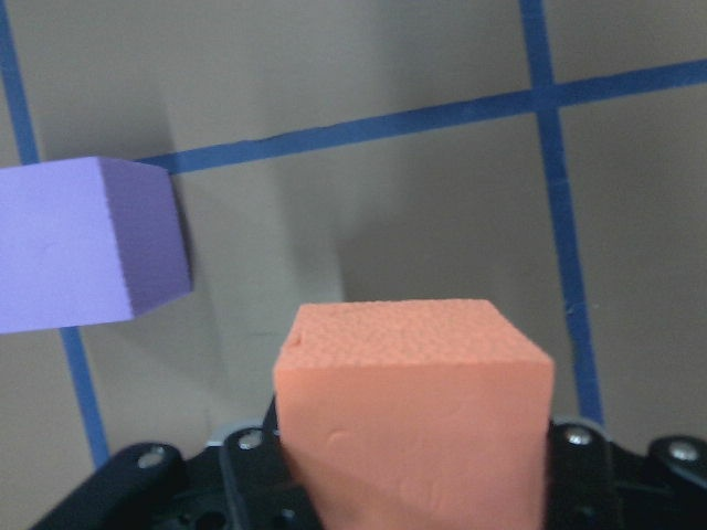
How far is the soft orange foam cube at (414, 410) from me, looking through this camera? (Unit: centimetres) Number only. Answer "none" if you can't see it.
10.3

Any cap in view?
no

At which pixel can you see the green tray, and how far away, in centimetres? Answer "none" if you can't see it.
none

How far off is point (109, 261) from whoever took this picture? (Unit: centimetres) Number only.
18.3

